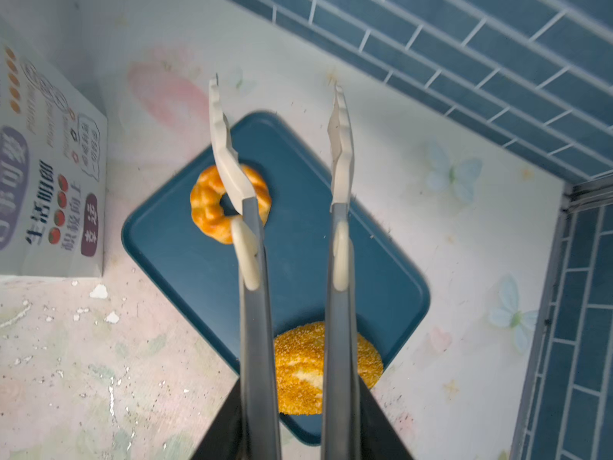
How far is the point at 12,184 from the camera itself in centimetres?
20.0

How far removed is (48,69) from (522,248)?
2.226 ft

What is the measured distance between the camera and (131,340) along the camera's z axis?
1.041 ft

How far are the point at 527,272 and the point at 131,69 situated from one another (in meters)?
0.687

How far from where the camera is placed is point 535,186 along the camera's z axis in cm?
47.8

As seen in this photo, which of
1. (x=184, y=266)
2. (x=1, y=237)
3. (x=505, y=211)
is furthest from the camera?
(x=505, y=211)

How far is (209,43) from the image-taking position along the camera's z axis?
1.331 ft

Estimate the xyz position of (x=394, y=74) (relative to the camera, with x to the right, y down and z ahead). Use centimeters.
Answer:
(14.7, -24.3, 45.1)

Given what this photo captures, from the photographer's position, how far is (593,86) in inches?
14.35

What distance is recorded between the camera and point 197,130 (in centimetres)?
37.8

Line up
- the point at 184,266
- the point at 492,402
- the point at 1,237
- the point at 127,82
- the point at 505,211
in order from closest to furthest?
the point at 1,237 < the point at 184,266 < the point at 127,82 < the point at 492,402 < the point at 505,211

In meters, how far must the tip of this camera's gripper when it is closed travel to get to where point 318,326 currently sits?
0.242

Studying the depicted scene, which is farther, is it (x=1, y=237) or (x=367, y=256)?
(x=367, y=256)

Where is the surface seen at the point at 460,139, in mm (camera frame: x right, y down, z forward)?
(263, -145, 464)

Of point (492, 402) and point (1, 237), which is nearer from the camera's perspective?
point (1, 237)

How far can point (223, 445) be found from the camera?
0.060 m

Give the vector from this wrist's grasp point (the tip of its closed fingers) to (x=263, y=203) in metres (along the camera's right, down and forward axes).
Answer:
(-0.053, -0.086, 0.253)

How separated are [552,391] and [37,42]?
0.922 metres

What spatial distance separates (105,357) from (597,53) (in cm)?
69.5

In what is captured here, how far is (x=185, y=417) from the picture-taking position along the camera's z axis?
314mm

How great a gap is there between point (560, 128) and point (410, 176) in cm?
24.0

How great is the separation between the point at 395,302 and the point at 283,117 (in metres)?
0.312

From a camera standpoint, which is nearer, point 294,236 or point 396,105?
point 294,236

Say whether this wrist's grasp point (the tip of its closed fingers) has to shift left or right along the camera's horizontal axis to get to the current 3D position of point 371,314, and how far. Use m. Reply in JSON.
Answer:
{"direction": "right", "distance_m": 0.099}

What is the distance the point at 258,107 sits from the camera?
402 mm

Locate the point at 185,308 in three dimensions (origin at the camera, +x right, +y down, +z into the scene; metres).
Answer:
(-0.160, 0.098, 0.331)

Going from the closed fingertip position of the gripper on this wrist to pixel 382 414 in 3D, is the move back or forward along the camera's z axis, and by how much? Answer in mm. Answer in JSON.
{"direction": "back", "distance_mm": 27}
